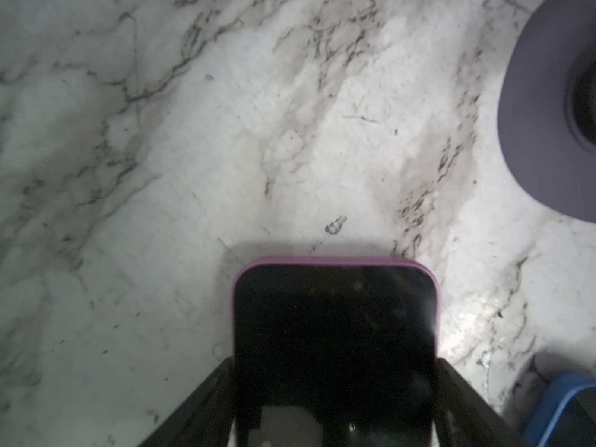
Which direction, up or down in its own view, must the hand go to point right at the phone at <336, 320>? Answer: up
